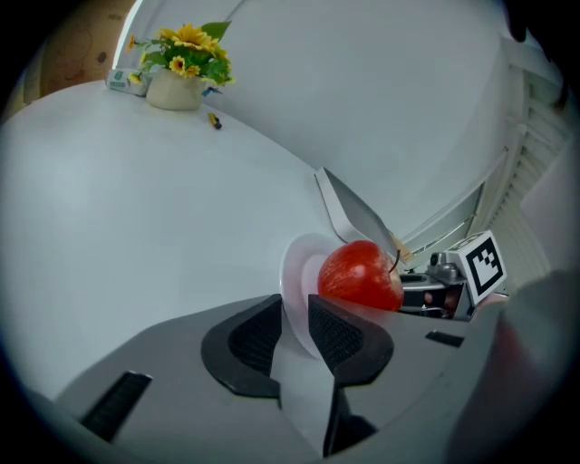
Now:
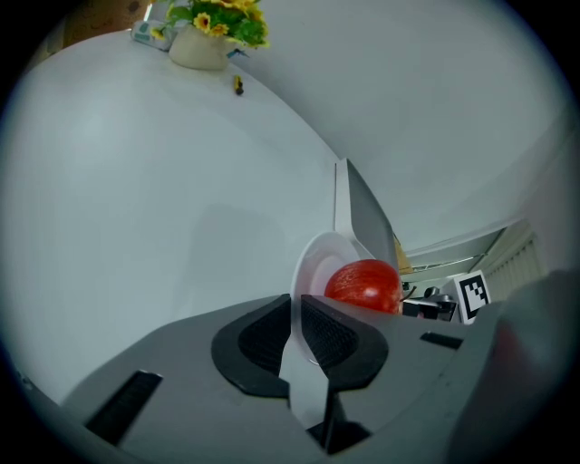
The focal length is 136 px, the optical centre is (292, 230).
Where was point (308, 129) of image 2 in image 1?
[283, 150]
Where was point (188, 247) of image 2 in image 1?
[213, 264]
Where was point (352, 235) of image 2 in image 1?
[350, 228]
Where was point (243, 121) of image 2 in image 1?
[229, 152]
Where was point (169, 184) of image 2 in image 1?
[181, 210]
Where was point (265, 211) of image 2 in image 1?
[272, 223]
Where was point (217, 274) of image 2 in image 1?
[247, 285]
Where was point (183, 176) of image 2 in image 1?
[192, 202]
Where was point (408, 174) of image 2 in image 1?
[380, 167]
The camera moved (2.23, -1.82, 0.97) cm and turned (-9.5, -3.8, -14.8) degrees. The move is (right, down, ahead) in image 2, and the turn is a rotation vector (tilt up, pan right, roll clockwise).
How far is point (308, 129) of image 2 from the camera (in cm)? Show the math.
Match in image 1: (283, 150)
Lens distortion: too large to triangulate
Depth by eye ≈ 31.1 cm
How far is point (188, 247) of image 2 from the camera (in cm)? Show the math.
Match in image 1: (213, 264)
Lens distortion: too large to triangulate
Depth by eye ≈ 8.8 cm
